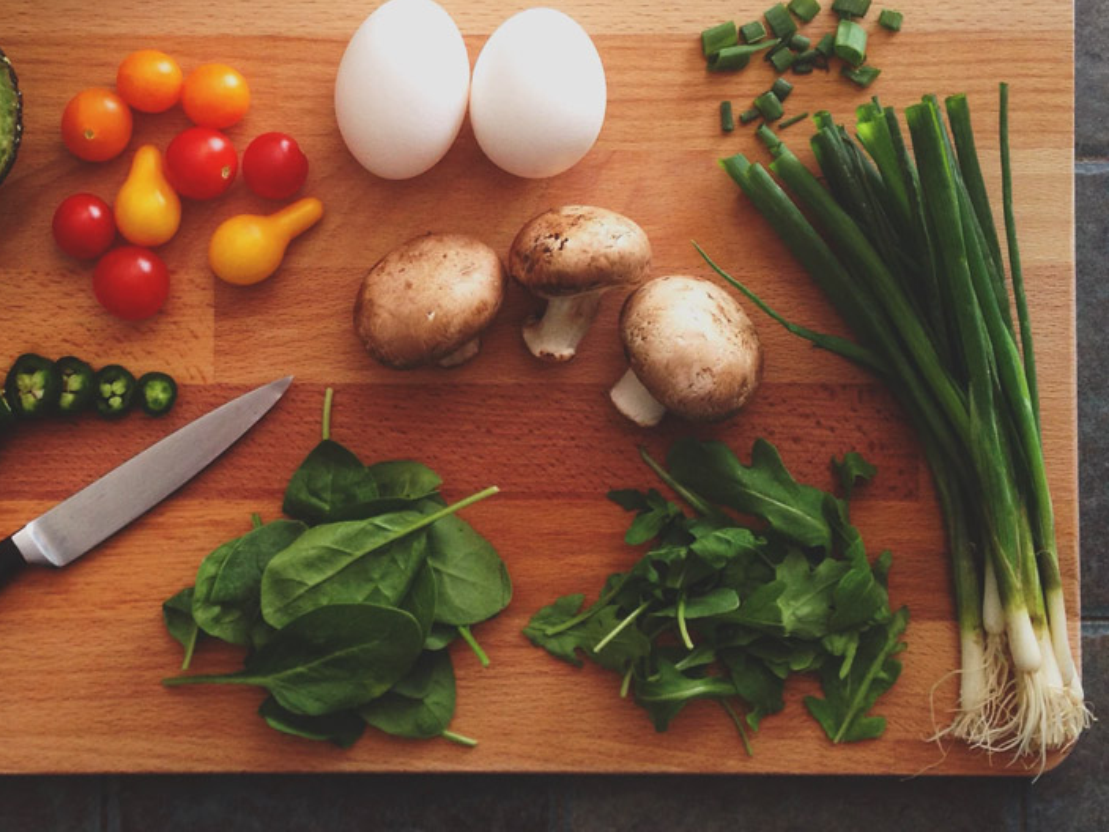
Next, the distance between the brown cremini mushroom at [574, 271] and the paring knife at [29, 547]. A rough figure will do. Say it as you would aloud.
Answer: Twenty centimetres
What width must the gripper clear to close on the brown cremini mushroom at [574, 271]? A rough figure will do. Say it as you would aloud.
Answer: Four centimetres
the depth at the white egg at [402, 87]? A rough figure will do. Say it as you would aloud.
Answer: Forty-two centimetres
